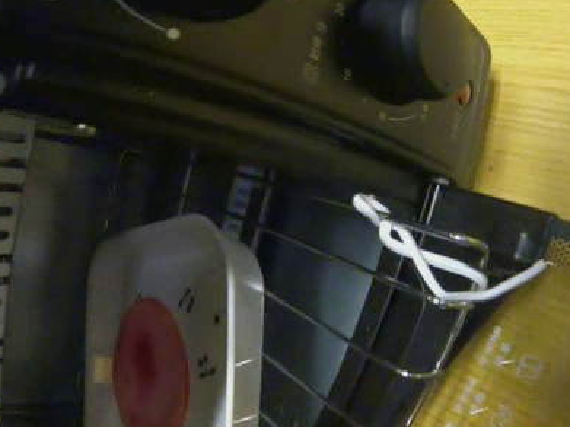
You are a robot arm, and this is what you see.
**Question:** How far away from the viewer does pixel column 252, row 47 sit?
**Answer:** 9.1 cm, roughly.

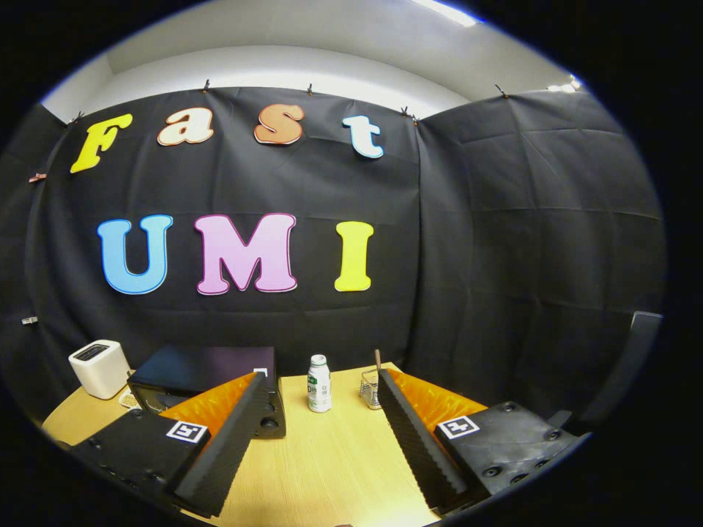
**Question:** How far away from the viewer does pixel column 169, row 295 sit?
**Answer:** 66.7 cm, roughly.

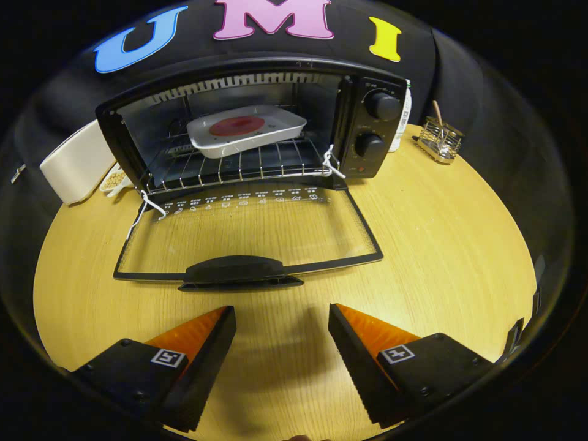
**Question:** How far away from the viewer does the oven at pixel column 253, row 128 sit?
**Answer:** 23.1 cm, roughly.

